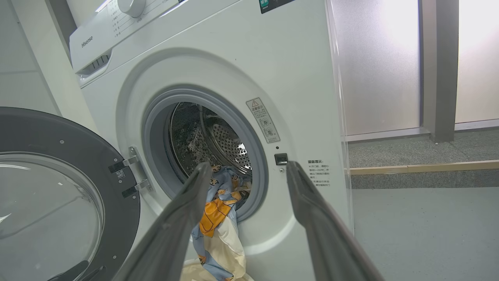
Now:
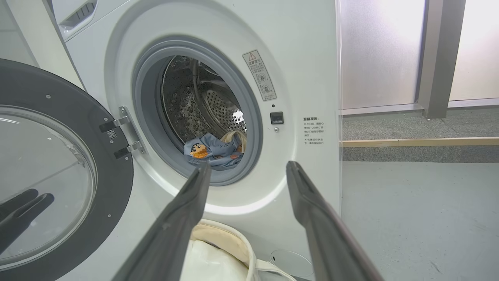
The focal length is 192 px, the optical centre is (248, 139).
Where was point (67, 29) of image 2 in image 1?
[83, 77]
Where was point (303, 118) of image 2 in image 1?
[308, 161]
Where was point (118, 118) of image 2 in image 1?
[128, 158]
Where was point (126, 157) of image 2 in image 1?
[134, 196]
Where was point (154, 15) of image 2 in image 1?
[164, 66]
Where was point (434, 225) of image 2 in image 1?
[455, 258]
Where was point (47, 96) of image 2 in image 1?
[61, 141]
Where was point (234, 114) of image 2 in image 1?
[240, 146]
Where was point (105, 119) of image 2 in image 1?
[115, 160]
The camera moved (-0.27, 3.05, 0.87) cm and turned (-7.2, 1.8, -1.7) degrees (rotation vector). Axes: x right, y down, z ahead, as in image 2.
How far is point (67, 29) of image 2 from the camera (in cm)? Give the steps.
In image 1: (83, 77)
Lens distortion: too large to triangulate
Depth: about 41.1 cm
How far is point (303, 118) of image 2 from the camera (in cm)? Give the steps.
In image 1: (308, 161)
Lens distortion: small
Corrected for the turn = (308, 161) rotated by (7.2, -1.8, 1.7) degrees = (301, 138)
Disparity in y = 138 - 118 = 20 px
Pixels from centre = 138 - 139 = -1 px
Depth = (focal length * move down - pixels from centre * move ahead) / disparity = (192 * 3.05 - (-1) * 0.87) / 20 = (585.6 - (-0.87)) / 20 = 586.47 / 20 = 29.3 cm
